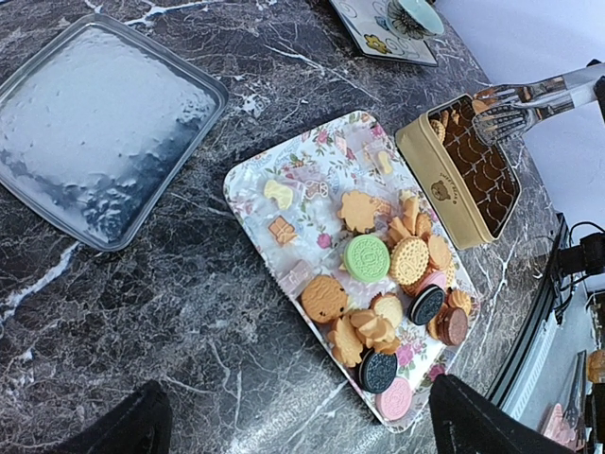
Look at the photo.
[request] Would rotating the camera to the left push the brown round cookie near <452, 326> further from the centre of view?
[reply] yes
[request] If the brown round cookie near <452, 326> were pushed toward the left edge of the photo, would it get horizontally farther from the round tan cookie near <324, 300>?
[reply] no
